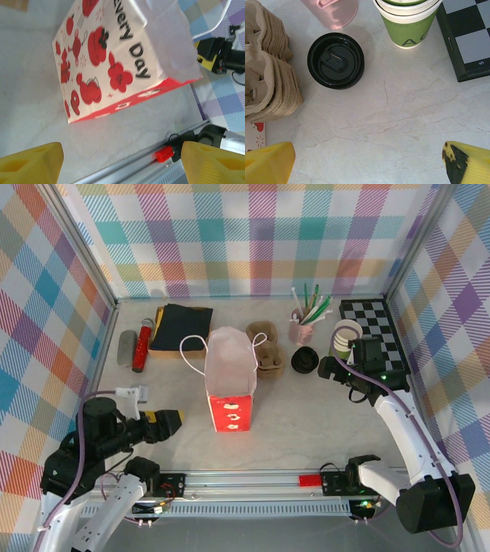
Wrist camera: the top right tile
Measured from the camera, the closer of the lidless green cup at (407, 23) and the surface at (443, 97) is the lidless green cup at (407, 23).
Measured in 3D, the distance from the surface at (353, 12) to the lidless green cup at (407, 23) is 6 inches.
By my estimate, the surface at (329, 62) is 10 inches from the camera.
The surface at (406, 67) appears at a camera distance of 11 inches.
The surface at (433, 126) and the surface at (323, 103) differ in depth, and the closer of them is the surface at (433, 126).
The distance between the camera and the surface at (353, 12) comes out to 12 inches.
